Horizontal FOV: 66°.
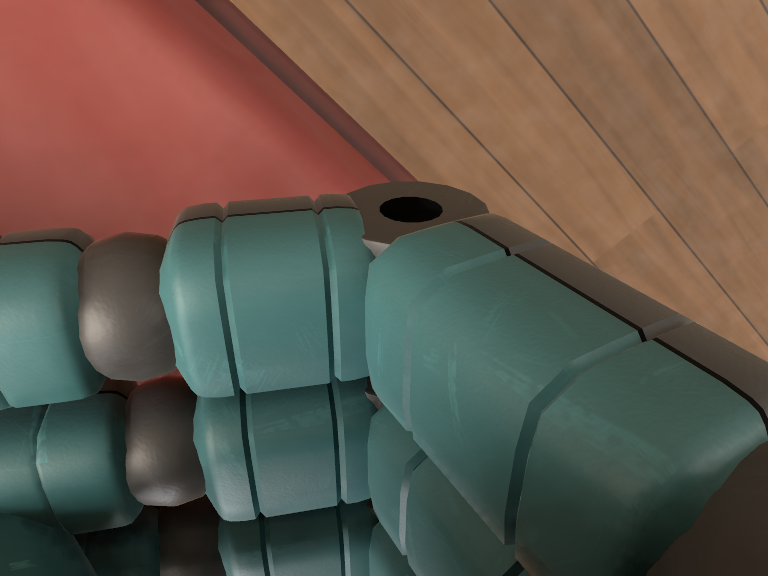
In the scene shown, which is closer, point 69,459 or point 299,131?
point 69,459

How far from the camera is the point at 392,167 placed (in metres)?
0.210

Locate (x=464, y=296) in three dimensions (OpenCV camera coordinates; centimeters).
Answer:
(0.9, 0.1, 6.9)

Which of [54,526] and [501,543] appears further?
[54,526]

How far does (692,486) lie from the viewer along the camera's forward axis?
1.90 inches

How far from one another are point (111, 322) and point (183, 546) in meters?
0.053

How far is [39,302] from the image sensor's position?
3.02 inches

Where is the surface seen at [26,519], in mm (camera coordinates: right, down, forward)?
(-56, 36, 93)

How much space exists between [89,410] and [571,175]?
38.22 inches

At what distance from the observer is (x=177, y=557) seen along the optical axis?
0.110 m

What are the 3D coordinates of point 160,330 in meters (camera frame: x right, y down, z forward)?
(-0.031, 0.006, 0.082)

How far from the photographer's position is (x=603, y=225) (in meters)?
1.030

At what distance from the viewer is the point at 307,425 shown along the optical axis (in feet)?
0.311

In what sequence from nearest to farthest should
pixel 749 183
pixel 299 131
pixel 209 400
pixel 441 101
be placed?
pixel 209 400 < pixel 299 131 < pixel 441 101 < pixel 749 183

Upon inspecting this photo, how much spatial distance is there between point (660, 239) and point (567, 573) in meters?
1.110

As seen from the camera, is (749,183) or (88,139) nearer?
(88,139)

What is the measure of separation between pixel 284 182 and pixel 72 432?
92 mm

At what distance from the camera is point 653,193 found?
39.60 inches

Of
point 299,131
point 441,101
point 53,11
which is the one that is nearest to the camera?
point 53,11

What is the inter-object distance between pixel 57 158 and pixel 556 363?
0.488 ft

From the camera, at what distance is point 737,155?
0.983m

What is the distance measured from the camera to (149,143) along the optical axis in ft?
0.514
